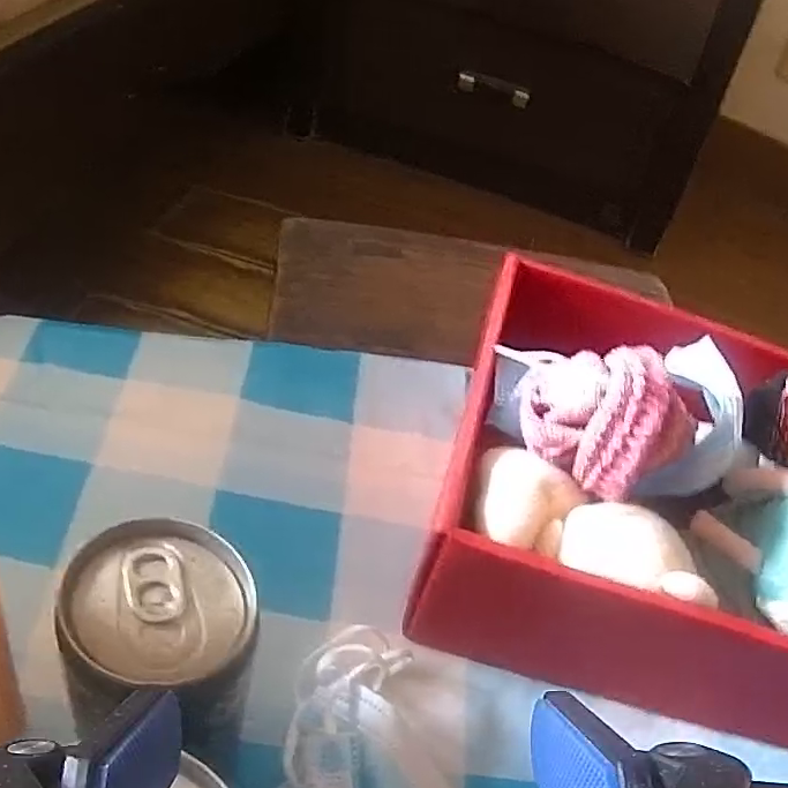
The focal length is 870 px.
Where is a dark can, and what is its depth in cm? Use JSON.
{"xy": [156, 620], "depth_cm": 22.0}
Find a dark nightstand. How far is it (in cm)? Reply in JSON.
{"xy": [535, 8], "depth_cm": 87.9}
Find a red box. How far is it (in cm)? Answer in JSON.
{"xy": [697, 643], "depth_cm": 29.4}
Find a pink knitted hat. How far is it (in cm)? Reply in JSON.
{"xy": [616, 423], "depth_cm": 29.5}
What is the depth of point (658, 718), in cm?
33.4
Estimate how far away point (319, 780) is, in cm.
29.5
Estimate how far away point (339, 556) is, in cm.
35.9
